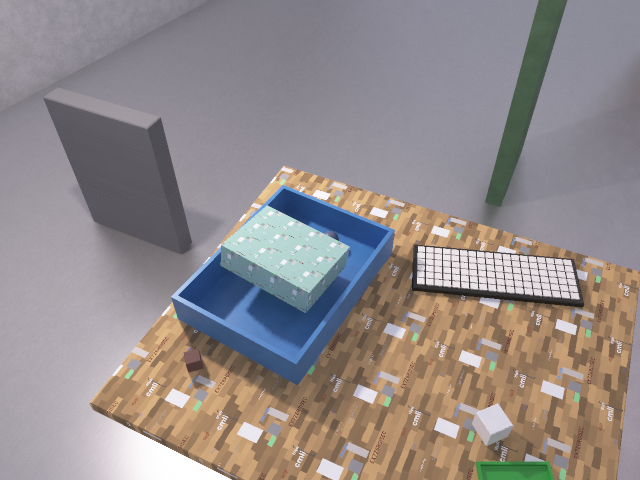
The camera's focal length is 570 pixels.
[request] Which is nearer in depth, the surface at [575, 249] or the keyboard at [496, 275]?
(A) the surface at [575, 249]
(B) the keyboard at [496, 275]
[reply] B
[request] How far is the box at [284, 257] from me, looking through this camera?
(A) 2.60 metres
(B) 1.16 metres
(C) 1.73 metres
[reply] B
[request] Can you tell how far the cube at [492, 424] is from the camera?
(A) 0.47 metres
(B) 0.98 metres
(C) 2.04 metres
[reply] B
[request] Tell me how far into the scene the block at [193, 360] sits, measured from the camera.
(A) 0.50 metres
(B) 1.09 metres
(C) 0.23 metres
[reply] B
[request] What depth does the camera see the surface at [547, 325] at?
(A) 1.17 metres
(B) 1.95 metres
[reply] A
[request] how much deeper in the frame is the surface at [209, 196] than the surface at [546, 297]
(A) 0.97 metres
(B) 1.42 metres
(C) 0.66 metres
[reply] B
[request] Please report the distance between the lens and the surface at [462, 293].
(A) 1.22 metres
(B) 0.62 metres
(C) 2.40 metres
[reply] A
